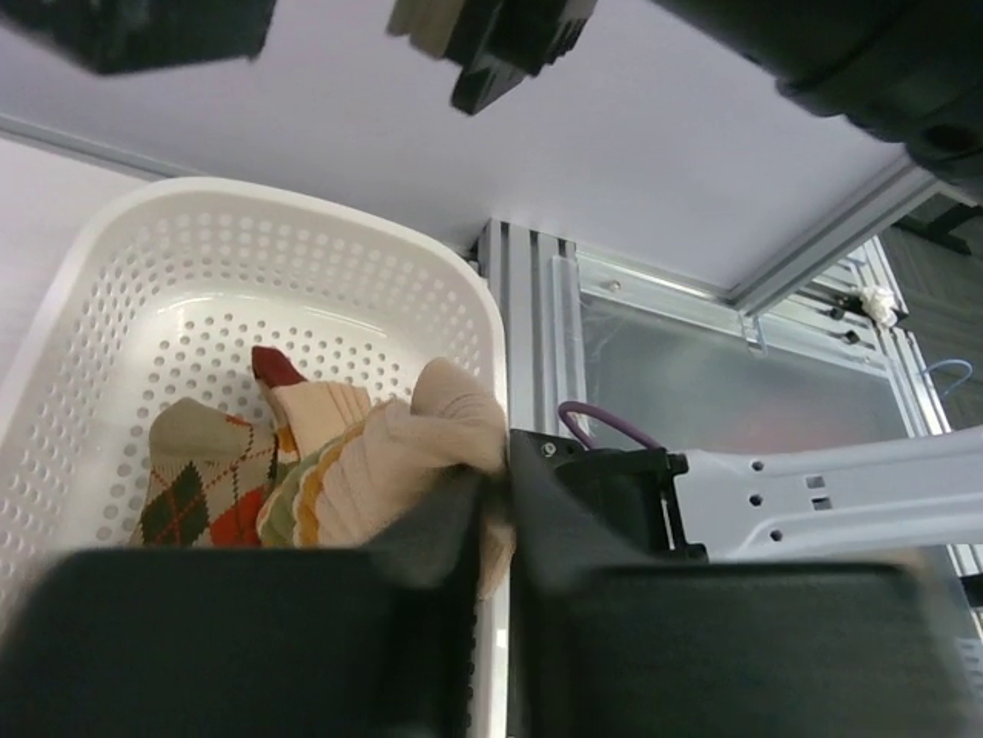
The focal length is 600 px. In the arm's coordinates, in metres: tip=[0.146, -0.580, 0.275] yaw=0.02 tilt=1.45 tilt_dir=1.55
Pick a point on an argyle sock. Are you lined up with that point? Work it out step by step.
Argyle sock: pixel (192, 494)
Where the gripper would land, going straight down: (493, 446)
Offset right in the image ≈ -0.087 m
Offset up in the image ≈ 0.051 m, ignoring height (the point only appears below the landing spot because of the viewpoint)
Image right, in the arm's axes = (cos(yaw), sin(yaw)) = (cos(0.02), sin(0.02)) = (1.000, 0.020)
Image up, in the arm's axes = (-sin(yaw), cos(yaw)) = (-0.020, 1.000)
Move = offset right × image right + offset up × image up = -0.087 × (1.000, 0.020) + 0.051 × (-0.020, 1.000) = (-0.088, 0.049) m
Goal = tip + move = (0.146, -0.580) + (-0.088, 0.049) = (0.058, -0.531) m
Distance to move = √((-0.088)² + 0.049²) = 0.101 m
Lined up (within 0.02 m)? 0.101 ≥ 0.02, so no
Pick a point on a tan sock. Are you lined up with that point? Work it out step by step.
Tan sock: pixel (438, 438)
Where the gripper would land, going straight down: (493, 446)
Offset right in the image ≈ -0.016 m
Offset up in the image ≈ -0.005 m
Image right, in the arm's axes = (cos(yaw), sin(yaw)) = (cos(0.02), sin(0.02)) = (1.000, 0.020)
Image up, in the arm's axes = (-sin(yaw), cos(yaw)) = (-0.020, 1.000)
Move = offset right × image right + offset up × image up = -0.016 × (1.000, 0.020) + (-0.005) × (-0.020, 1.000) = (-0.016, -0.005) m
Goal = tip + move = (0.146, -0.580) + (-0.016, -0.005) = (0.130, -0.585) m
Distance to move = √((-0.016)² + (-0.005)²) = 0.017 m
Lined up (within 0.02 m)? 0.017 < 0.02, so yes
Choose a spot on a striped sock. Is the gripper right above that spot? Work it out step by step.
Striped sock: pixel (314, 423)
Where the gripper would land, going straight down: (493, 446)
Offset right in the image ≈ -0.032 m
Offset up in the image ≈ 0.100 m
Image right, in the arm's axes = (cos(yaw), sin(yaw)) = (cos(0.02), sin(0.02)) = (1.000, 0.020)
Image up, in the arm's axes = (-sin(yaw), cos(yaw)) = (-0.020, 1.000)
Move = offset right × image right + offset up × image up = -0.032 × (1.000, 0.020) + 0.100 × (-0.020, 1.000) = (-0.034, 0.099) m
Goal = tip + move = (0.146, -0.580) + (-0.034, 0.099) = (0.112, -0.481) m
Distance to move = √((-0.034)² + 0.099²) = 0.105 m
Lined up (within 0.02 m)? 0.105 ≥ 0.02, so no
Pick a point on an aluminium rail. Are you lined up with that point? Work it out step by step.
Aluminium rail: pixel (530, 323)
Where the gripper would land, going straight down: (493, 446)
Offset right in the image ≈ 0.130 m
Offset up in the image ≈ 0.245 m
Image right, in the arm's axes = (cos(yaw), sin(yaw)) = (cos(0.02), sin(0.02)) = (1.000, 0.020)
Image up, in the arm's axes = (-sin(yaw), cos(yaw)) = (-0.020, 1.000)
Move = offset right × image right + offset up × image up = 0.130 × (1.000, 0.020) + 0.245 × (-0.020, 1.000) = (0.125, 0.248) m
Goal = tip + move = (0.146, -0.580) + (0.125, 0.248) = (0.271, -0.332) m
Distance to move = √(0.125² + 0.248²) = 0.278 m
Lined up (within 0.02 m)? 0.278 ≥ 0.02, so no
